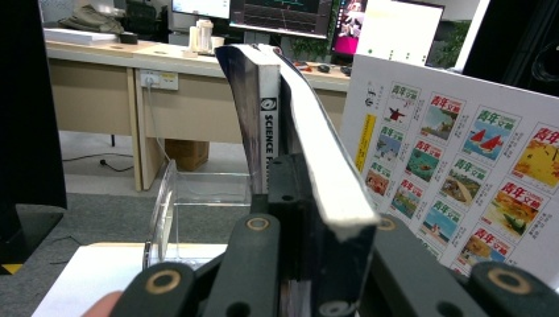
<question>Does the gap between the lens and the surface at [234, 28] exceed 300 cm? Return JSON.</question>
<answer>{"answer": false}</answer>
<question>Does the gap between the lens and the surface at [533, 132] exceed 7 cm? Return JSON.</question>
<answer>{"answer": true}</answer>
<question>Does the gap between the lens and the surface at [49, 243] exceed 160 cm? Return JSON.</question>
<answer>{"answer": false}</answer>
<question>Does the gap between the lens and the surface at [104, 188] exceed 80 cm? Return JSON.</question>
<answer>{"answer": true}</answer>
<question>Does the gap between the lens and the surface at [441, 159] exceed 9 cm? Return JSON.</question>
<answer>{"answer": true}</answer>
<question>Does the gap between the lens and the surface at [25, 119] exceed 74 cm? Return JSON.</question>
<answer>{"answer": true}</answer>
